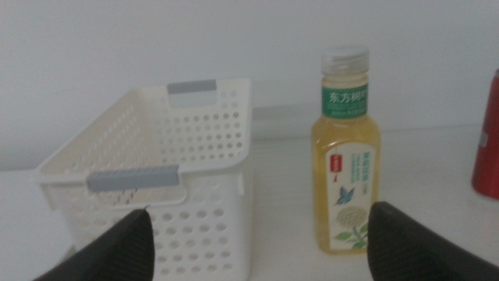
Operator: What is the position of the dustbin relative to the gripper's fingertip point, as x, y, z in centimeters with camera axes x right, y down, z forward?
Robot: (-7.8, 0.3, 15.3)
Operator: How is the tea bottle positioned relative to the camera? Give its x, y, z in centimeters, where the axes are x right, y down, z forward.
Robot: (8.1, 1.2, 30.8)
